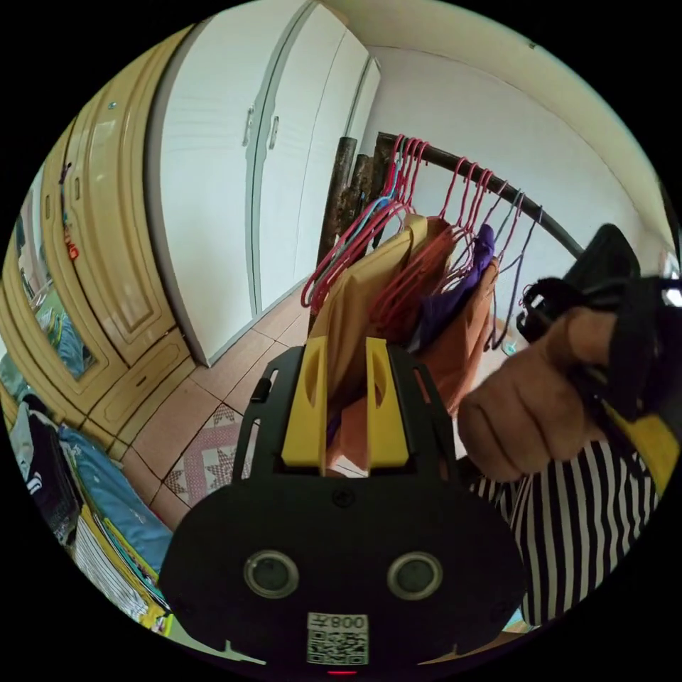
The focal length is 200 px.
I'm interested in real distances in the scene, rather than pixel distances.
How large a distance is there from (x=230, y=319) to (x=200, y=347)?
293 mm

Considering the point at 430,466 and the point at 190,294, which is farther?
the point at 190,294

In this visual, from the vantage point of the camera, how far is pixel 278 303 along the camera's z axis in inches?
73.62

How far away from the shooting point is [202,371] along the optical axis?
1.236 meters

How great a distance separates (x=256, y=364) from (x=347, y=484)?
1.499 m

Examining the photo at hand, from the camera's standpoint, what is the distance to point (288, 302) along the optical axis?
1.955 meters

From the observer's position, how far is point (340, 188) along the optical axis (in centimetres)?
33.2

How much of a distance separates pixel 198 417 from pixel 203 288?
2.586ft

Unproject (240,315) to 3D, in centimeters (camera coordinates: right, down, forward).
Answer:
(-77.9, -23.8, 136.4)

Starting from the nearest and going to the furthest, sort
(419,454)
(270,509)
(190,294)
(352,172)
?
1. (270,509)
2. (419,454)
3. (352,172)
4. (190,294)

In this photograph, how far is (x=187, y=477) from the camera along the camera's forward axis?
77.2 cm

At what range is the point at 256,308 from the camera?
1.526 m

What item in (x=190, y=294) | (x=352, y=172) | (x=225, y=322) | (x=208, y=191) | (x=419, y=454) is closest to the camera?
(x=419, y=454)

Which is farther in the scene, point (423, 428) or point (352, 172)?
point (352, 172)

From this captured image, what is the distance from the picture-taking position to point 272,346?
154.5 cm

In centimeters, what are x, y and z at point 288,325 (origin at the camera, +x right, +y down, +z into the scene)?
(-50.4, -19.7, 174.4)

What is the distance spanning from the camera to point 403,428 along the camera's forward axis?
73 mm

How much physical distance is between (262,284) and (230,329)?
423 mm

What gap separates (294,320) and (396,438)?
5.982ft

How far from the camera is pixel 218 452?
92.8 centimetres

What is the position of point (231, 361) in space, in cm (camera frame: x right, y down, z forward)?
(-84.9, 10.6, 135.3)

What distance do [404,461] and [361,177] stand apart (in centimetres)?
45.4

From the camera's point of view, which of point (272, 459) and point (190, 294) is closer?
point (272, 459)
